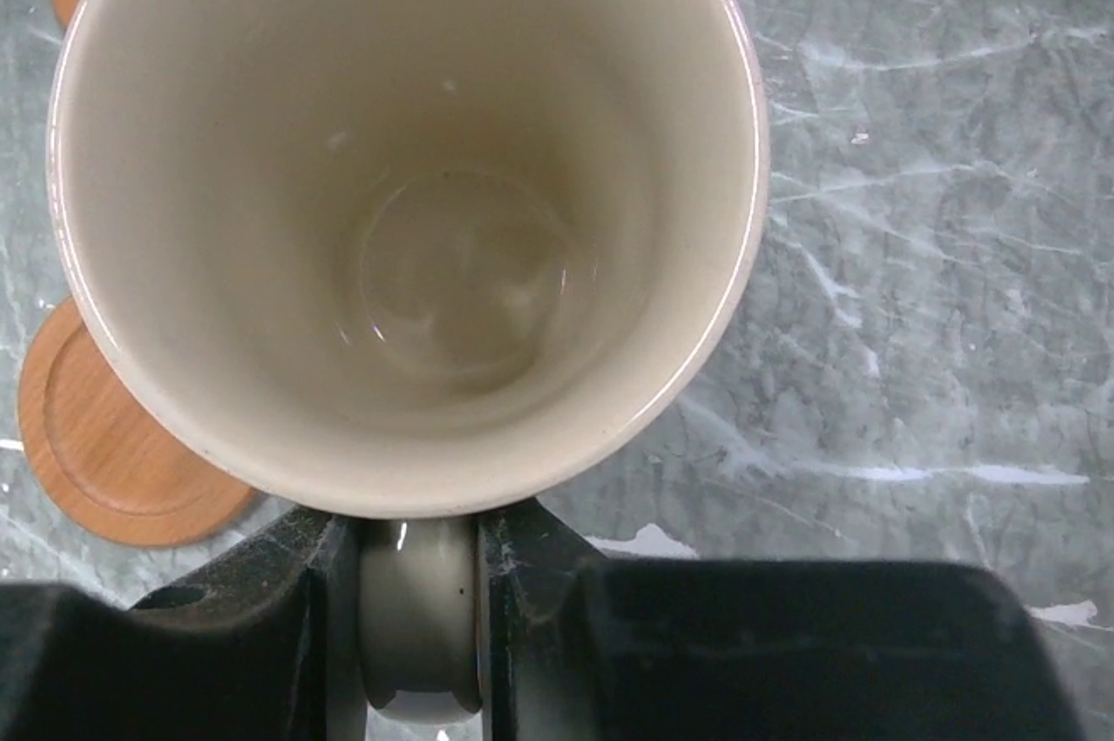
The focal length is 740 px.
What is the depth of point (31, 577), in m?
0.25
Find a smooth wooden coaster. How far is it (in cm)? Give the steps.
Location: (126, 477)
Opposite edges: (26, 362), (194, 539)
Size in the image = √((194 − 26)² + (539 − 362)²) = 244 px
Real size ≈ 8.1 cm
Distance = focal length × real size ÷ size in the image = 740 × 8.1 ÷ 244 = 24.6 cm
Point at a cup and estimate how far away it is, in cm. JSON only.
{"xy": [408, 171], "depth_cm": 17.5}
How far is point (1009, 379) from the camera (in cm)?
21.5
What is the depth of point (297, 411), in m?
0.11
